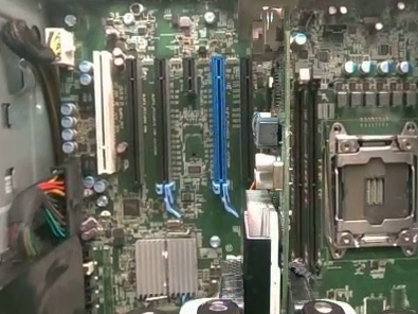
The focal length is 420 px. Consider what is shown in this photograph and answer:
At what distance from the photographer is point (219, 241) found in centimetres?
31.5

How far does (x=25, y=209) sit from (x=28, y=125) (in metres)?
0.059

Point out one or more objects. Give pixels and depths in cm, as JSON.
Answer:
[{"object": "gpu", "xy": [263, 305], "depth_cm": 12.1}, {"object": "mobo", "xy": [187, 152], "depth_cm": 31.1}]

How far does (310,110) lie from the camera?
0.983 ft

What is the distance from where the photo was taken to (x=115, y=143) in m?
0.311

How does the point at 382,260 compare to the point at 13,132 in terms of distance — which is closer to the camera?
the point at 13,132

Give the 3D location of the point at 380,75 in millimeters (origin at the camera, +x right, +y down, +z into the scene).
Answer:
(127, -60, 298)

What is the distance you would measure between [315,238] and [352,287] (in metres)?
0.051

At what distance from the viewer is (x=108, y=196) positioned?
1.037 ft

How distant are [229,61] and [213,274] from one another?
15.9 cm

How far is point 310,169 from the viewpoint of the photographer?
304 mm

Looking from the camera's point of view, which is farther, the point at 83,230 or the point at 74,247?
the point at 83,230

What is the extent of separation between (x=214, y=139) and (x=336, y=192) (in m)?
0.098

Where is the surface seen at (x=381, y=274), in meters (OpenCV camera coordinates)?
(0.133, 0.091, 0.314)

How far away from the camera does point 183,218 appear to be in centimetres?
31.5

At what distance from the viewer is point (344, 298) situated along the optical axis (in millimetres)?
316

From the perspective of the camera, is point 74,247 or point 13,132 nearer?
point 13,132

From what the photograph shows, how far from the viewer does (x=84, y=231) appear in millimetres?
310
